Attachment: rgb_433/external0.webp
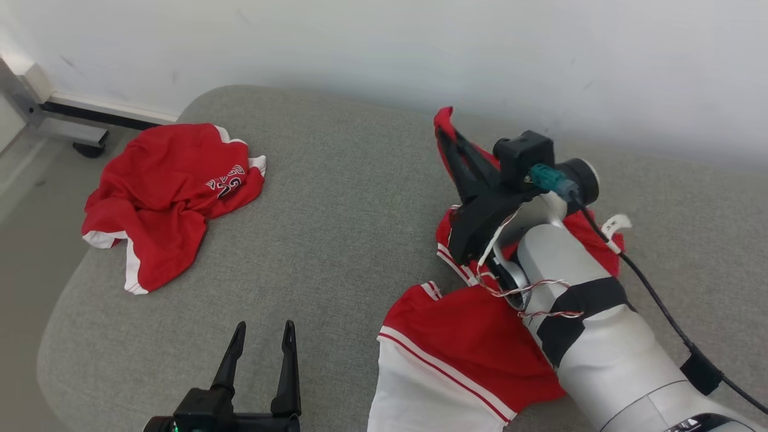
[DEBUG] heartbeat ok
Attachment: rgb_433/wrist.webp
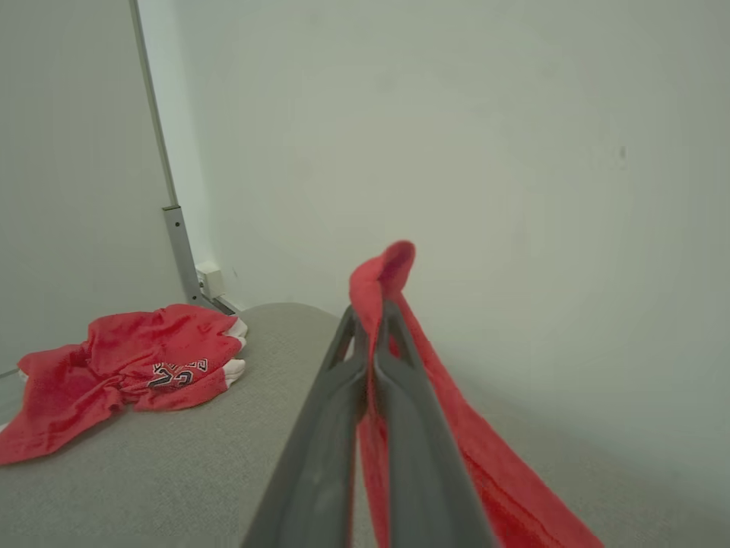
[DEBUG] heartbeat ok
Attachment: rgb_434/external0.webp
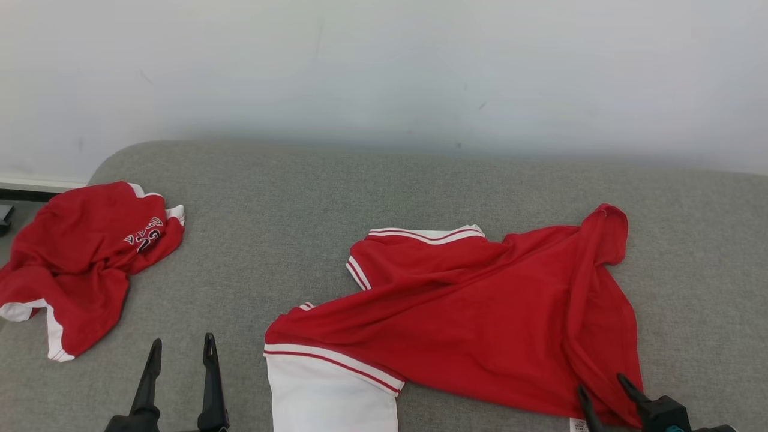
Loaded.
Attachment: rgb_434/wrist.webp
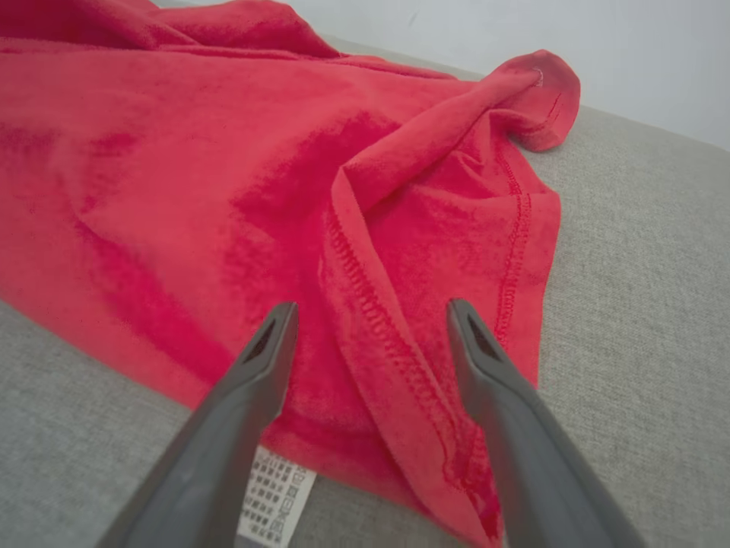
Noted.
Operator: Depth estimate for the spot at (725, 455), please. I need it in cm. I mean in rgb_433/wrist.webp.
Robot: 34.0 centimeters.
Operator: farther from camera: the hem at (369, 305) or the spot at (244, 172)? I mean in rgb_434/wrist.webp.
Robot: The spot at (244, 172).
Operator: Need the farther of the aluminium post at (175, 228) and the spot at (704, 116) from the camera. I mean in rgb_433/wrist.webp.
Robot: The aluminium post at (175, 228).
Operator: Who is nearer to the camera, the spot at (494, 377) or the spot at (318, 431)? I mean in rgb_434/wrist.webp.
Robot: The spot at (494, 377).
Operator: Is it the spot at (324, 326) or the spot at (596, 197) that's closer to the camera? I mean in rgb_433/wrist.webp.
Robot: The spot at (596, 197).
